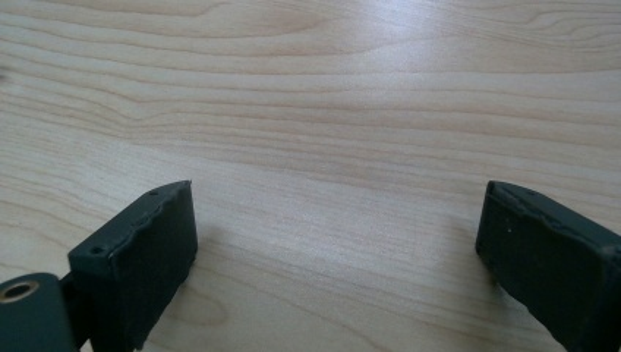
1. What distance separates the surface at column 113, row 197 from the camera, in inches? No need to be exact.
That's 4 in.
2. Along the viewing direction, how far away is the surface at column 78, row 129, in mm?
The camera is 119 mm from the surface at column 78, row 129.
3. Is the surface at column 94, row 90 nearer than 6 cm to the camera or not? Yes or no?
no
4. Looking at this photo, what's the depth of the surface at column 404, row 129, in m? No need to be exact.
The camera is 0.12 m from the surface at column 404, row 129.
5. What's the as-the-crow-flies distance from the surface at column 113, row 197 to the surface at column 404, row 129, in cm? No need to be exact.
Close to 11 cm.
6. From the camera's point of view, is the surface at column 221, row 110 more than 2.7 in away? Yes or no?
yes
